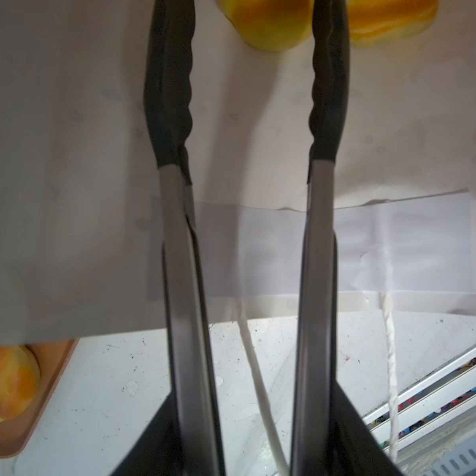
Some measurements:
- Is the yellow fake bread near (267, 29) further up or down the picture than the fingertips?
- Up.
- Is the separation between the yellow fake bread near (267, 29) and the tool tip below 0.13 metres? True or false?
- False.
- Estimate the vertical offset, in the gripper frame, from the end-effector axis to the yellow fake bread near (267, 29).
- 0.119 metres up.
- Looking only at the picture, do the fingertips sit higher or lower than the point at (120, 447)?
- Higher.
